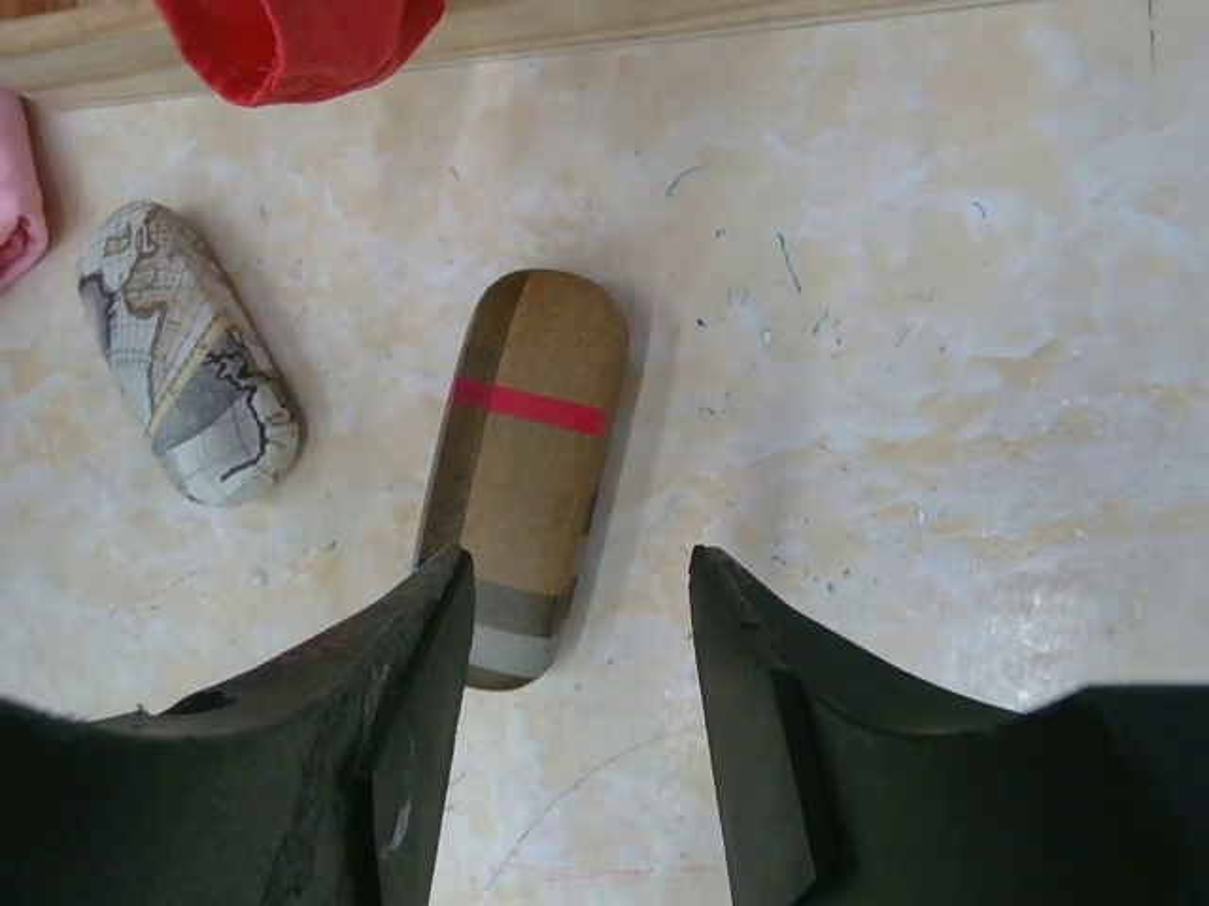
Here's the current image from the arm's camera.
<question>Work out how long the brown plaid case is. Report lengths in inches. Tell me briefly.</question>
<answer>Approximately 6.1 inches.</answer>
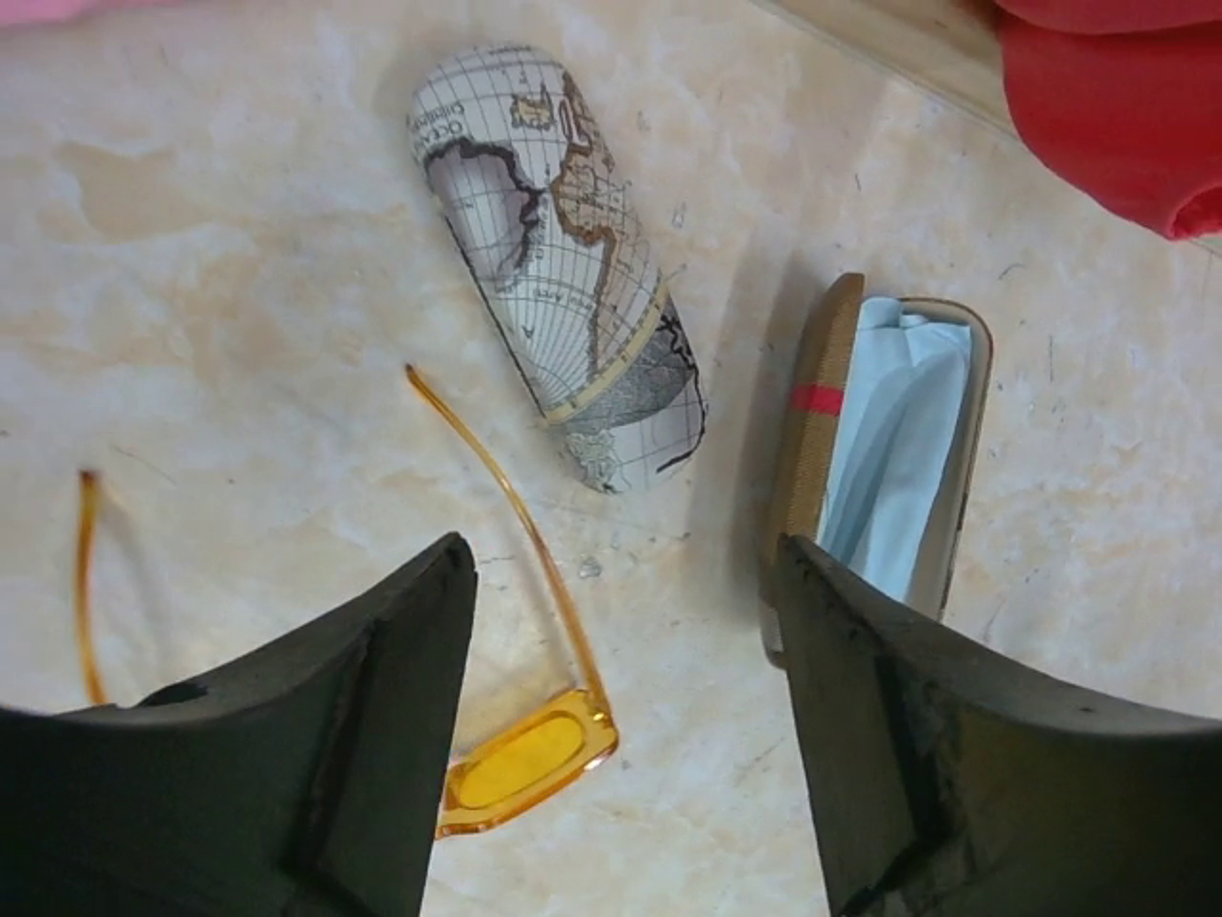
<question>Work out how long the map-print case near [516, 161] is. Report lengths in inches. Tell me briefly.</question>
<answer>Approximately 6.1 inches.</answer>
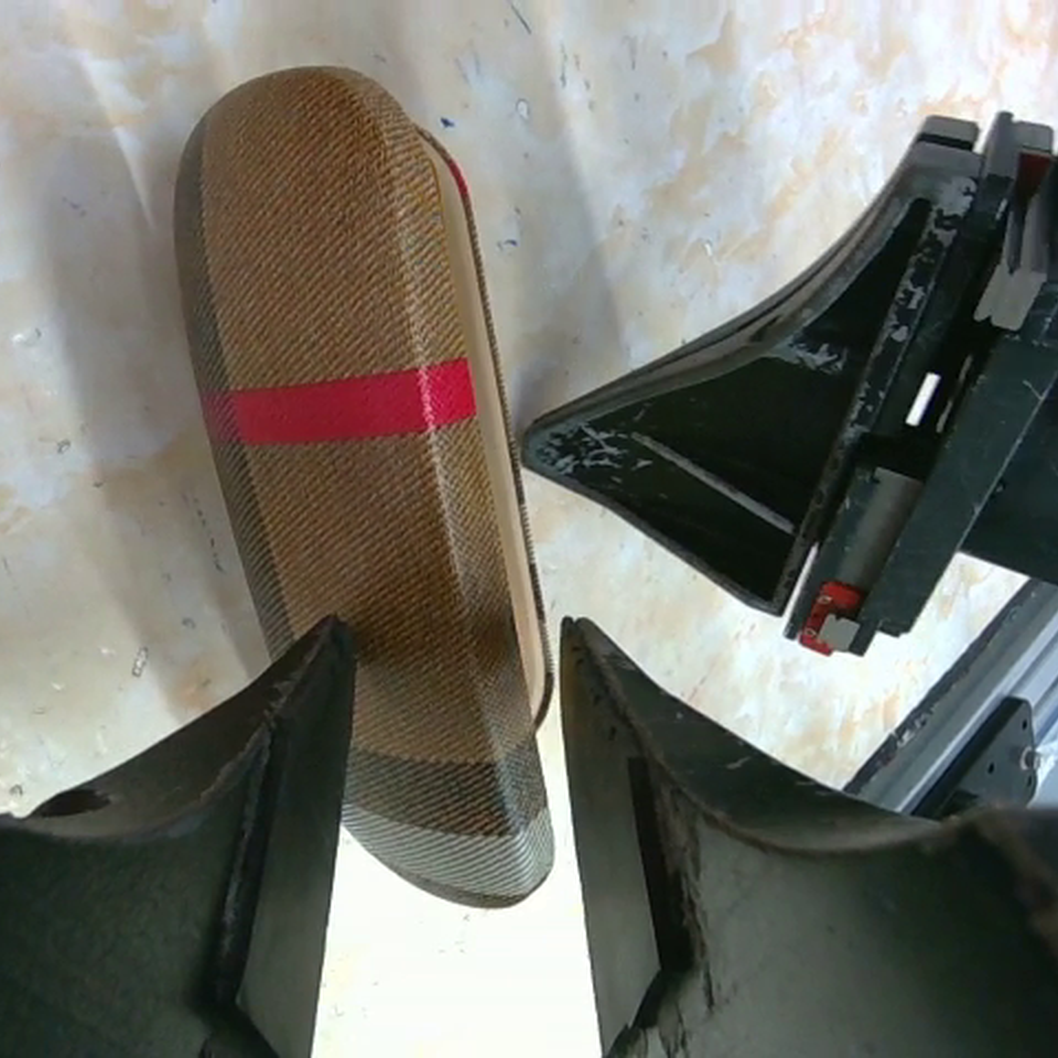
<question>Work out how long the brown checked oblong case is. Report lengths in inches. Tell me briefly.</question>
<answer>Approximately 5.5 inches.</answer>
